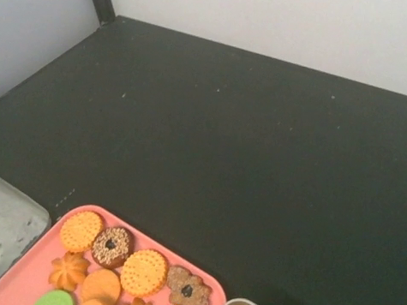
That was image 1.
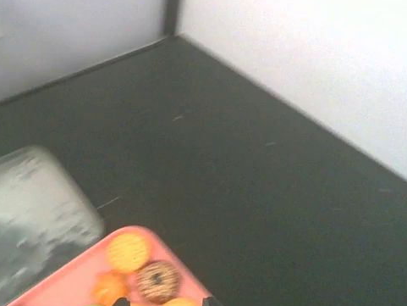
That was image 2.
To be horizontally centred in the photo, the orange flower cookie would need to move right.
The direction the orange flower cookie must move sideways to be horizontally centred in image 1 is right.
